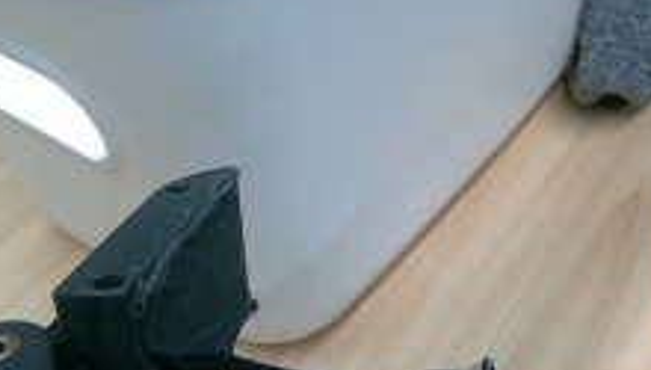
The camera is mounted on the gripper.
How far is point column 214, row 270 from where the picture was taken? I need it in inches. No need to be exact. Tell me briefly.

Around 4 in.

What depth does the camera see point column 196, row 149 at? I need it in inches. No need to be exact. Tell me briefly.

7 in.

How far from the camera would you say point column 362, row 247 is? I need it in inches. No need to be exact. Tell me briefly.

Around 9 in.

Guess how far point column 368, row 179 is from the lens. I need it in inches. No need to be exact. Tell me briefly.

9 in or so.

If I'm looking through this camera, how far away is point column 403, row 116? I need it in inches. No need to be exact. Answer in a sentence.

It's about 9 in away.

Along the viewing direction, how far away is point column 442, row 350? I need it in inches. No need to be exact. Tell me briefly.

Roughly 9 in from the viewpoint.

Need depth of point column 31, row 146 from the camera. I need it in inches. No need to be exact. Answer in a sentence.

It's about 10 in away.

